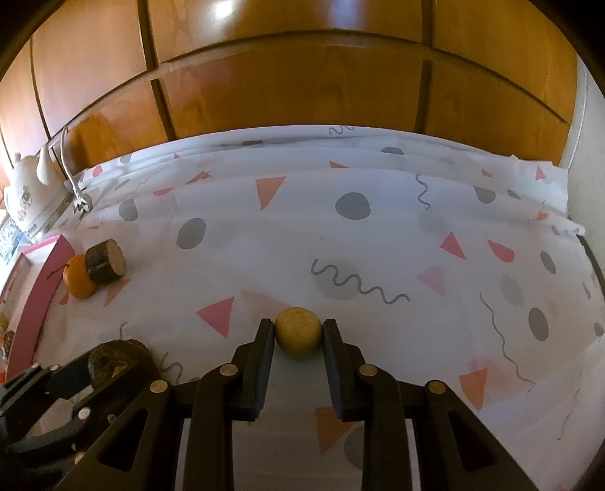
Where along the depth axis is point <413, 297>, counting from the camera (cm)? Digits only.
13.7
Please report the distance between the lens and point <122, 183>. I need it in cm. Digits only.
28.1
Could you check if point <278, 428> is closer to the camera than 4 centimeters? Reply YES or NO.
NO.
